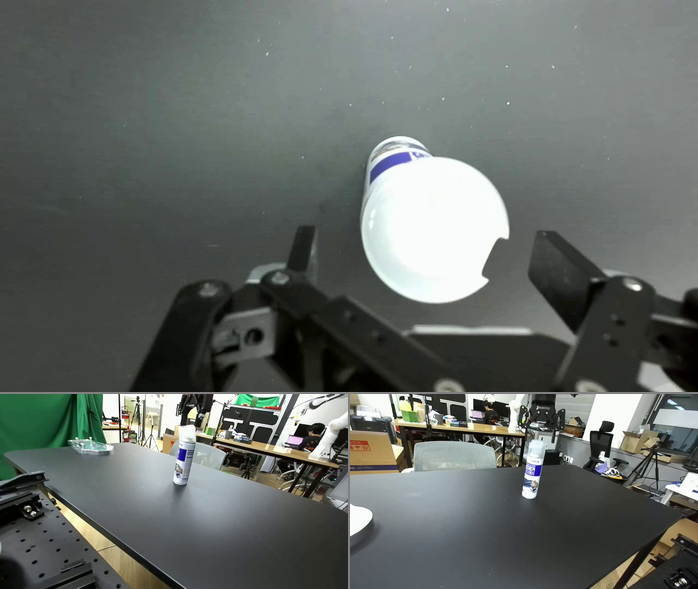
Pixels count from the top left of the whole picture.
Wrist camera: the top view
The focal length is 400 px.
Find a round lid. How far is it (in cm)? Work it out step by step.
Position in the image: (436, 228)
Opposite edges: (394, 290), (456, 160)
Size in pixels = sqrt((456 - 394)^2 + (290 - 160)^2) = 144 px
Real size: about 7.6 cm
Depth = focal length * real size / size in pixels = 400 * 7.6 / 144 = 21.1 cm
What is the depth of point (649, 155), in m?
0.358
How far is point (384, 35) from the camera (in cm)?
34.2
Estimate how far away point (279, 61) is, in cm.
35.2
